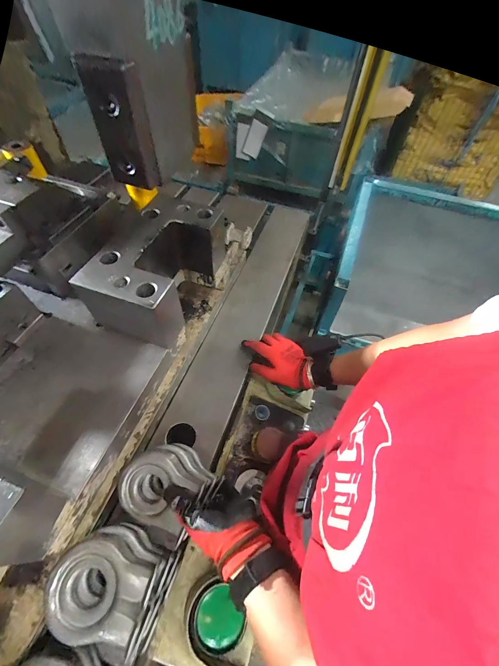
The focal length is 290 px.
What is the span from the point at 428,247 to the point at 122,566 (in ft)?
4.45

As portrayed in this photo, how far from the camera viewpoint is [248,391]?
22.83 inches

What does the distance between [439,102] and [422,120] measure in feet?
0.45

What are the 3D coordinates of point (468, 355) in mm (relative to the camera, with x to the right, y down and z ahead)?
(166, 17, 218)

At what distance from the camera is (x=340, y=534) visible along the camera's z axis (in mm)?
215

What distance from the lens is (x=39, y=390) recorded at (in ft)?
1.35

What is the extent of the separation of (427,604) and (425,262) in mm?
1356

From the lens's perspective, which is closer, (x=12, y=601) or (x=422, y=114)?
(x=12, y=601)

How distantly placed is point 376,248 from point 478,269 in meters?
0.42

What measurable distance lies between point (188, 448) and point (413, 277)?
1286mm

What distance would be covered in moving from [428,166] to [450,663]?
8.531 feet

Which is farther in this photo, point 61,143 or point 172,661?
point 61,143

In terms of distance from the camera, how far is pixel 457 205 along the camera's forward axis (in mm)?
955

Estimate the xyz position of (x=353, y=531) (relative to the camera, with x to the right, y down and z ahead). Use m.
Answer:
(0.074, 0.142, 0.205)

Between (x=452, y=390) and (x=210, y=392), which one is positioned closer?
(x=452, y=390)

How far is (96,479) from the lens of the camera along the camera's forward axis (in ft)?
1.17

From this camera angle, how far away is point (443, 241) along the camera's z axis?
112.9 centimetres

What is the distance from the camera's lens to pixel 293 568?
32.4cm

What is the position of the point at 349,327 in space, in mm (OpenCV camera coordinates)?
(441, -25, 1263)

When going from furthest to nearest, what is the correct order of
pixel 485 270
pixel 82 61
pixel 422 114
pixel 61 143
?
pixel 422 114, pixel 485 270, pixel 61 143, pixel 82 61

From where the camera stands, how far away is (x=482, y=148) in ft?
5.20

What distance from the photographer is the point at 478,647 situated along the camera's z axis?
0.13 meters

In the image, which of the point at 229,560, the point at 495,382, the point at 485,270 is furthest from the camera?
the point at 485,270
